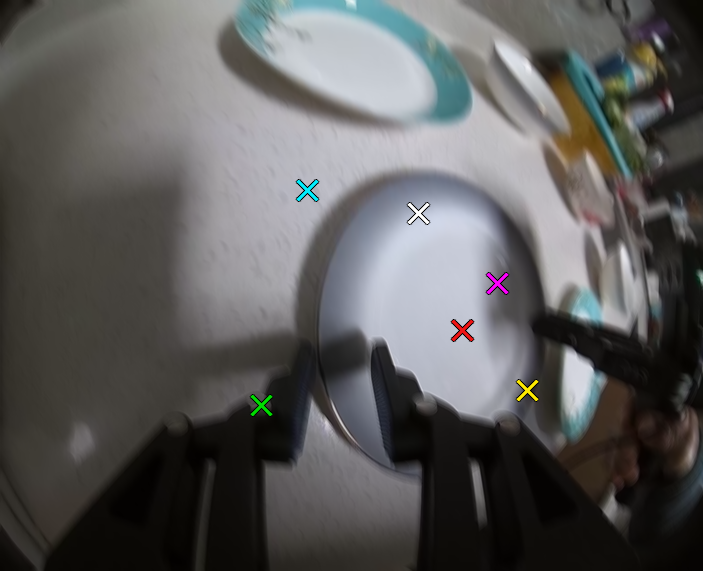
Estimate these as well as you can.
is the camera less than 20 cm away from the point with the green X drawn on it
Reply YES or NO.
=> YES
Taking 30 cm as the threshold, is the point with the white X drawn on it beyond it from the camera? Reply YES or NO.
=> NO
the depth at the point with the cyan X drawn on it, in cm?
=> Somewhere near 15.6 cm.
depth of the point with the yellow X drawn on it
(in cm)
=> That's 18.2 cm.
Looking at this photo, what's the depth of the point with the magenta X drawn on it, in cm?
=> Looks like 21.2 cm.
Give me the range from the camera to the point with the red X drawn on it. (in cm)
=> Around 18.9 cm.
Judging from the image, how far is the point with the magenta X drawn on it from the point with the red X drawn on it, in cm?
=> The distance is about 5.9 cm.
